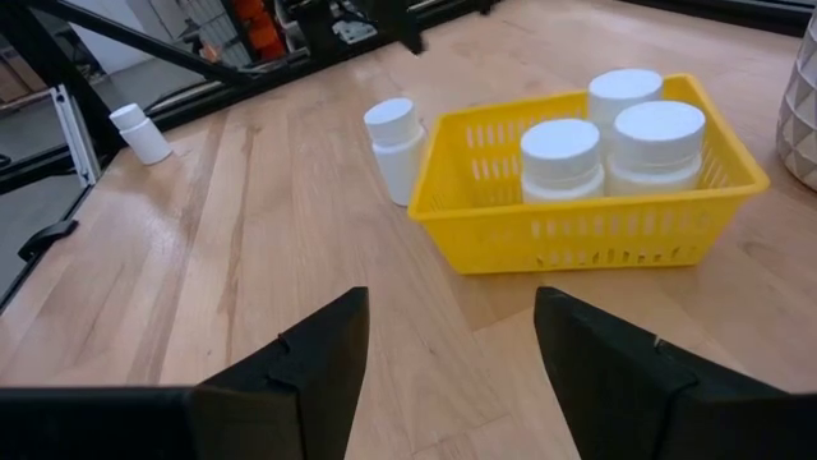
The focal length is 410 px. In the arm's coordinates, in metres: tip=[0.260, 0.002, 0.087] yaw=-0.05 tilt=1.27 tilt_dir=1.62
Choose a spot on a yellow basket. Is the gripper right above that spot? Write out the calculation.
Yellow basket: at (581, 230)
Spot straight below the gripper: (508, 456)
Error right in the image ≈ 0.056 m
Error up in the image ≈ 0.083 m
Image right, in the arm's axes = (cos(yaw), sin(yaw)) = (cos(-0.05), sin(-0.05)) = (0.999, -0.050)
Image up, in the arm's axes = (-sin(yaw), cos(yaw)) = (0.050, 0.999)
Move = error right × image right + error up × image up = 0.056 × (0.999, -0.050) + 0.083 × (0.050, 0.999) = (0.060, 0.080) m
Target = tip + move = (0.260, 0.002) + (0.060, 0.080) = (0.320, 0.082) m
Distance to move = √(0.060² + 0.080²) = 0.100 m
Lined up (within 0.02 m)? 0.100 ≥ 0.02, so no
